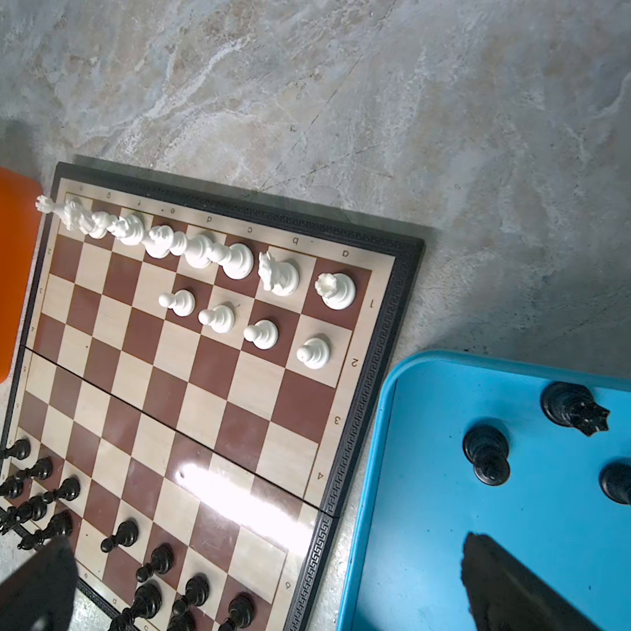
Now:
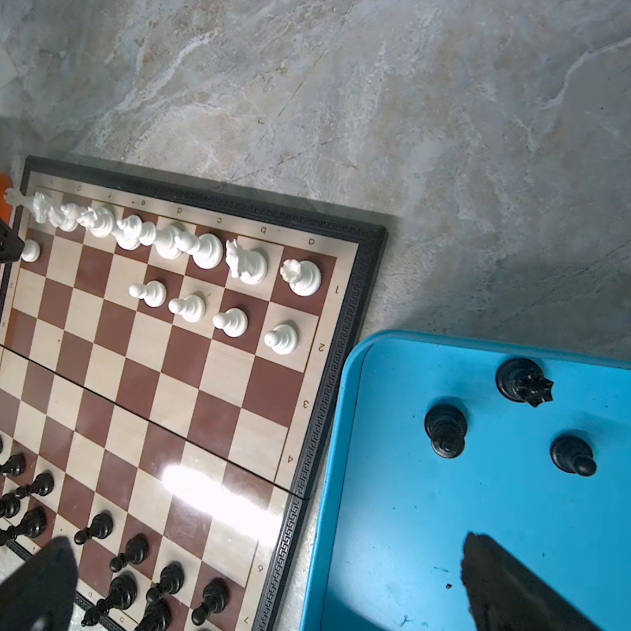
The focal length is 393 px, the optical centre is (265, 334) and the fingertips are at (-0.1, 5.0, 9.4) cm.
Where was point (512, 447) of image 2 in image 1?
[558, 473]
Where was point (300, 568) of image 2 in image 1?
[327, 587]
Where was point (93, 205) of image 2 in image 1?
[123, 214]
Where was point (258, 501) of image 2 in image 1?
[286, 516]
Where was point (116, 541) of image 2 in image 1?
[141, 550]
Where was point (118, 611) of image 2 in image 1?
[143, 619]
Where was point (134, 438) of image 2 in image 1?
[160, 447]
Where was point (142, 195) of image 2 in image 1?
[172, 203]
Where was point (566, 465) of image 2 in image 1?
[618, 496]
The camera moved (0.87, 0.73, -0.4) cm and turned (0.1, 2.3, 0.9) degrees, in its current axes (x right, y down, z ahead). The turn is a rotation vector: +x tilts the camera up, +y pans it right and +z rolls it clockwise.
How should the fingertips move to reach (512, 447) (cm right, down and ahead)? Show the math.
Same point in image 1: (558, 473)
Lens distortion: small
Without the rotation = (558, 473) rotated by (-0.1, -2.3, -0.9) degrees = (536, 465)
Shift in x = 536 - 512 = 24 px
Pixels from centre = 536 - 265 = 271 px
Depth = (focal length · move right - pixels from centre · move ahead) / shift = (393 · 0.87 - 271 · (-0.4)) / 24 = (341.91 - (-108.4)) / 24 = 450.31 / 24 = 18.8 cm
Right of the camera ≈ 11.8 cm
Down from the camera ≈ 5.1 cm
Offset = (right, down, depth) - fingertips = (11.8, 5.1, 18.8) - (-0.1, 5.0, 9.4) = (11.9, 0.1, 9.4) cm
Between the fingers? no
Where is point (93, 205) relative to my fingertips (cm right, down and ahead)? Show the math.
Same point in image 1: (123, 214)
Lens distortion: small
Without the rotation = (123, 214) rotated by (-0.1, -2.3, -0.9) degrees = (103, 215)
Shift in x = 103 - 93 = 10 px
Pixels from centre = 103 - 265 = -162 px
Depth = (focal length · move right - pixels from centre · move ahead) / shift = (393 · 0.87 - (-162) · (-0.4)) / 10 = (341.91 - 64.8) / 10 = 277.11 / 10 = 27.7 cm
Right of the camera ≈ -12.2 cm
Down from the camera ≈ -8.6 cm
Offset = (right, down, depth) - fingertips = (-12.2, -8.6, 27.7) - (-0.1, 5.0, 9.4) = (-12.1, -13.6, 18.3) cm
Between the fingers? no
